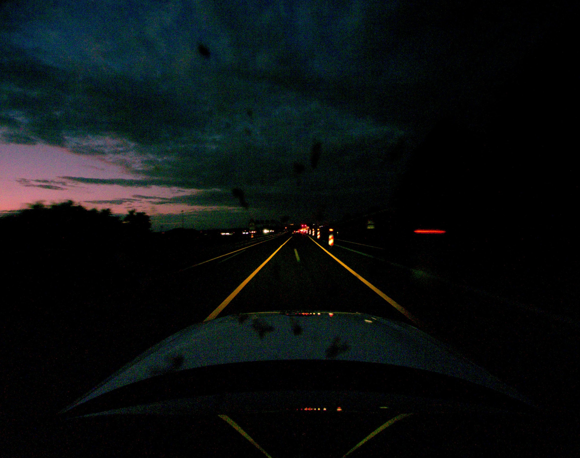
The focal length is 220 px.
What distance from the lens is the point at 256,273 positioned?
7520mm

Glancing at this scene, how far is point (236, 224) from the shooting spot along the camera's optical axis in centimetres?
2735

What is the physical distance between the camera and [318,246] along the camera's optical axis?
718 inches

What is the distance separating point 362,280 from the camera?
20.8ft

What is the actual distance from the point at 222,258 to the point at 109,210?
6254 centimetres

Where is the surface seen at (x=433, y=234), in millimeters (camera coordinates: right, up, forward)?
(11725, -564, 18194)

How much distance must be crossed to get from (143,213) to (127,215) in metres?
4.20

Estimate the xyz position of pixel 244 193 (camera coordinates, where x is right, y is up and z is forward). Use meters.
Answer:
(-6.22, 4.25, 27.43)

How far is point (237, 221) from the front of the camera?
89.8ft

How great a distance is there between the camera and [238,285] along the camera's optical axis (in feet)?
19.6

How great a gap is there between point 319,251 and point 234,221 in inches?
636

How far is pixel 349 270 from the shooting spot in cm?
782

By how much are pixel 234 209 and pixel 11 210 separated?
29.1 m

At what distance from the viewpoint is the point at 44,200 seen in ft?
125

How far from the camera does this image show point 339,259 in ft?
34.0

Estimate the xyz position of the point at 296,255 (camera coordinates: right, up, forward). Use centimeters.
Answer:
(12, -156, 1211)

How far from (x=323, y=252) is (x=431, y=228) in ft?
38.9

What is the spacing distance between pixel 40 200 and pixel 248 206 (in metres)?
39.6
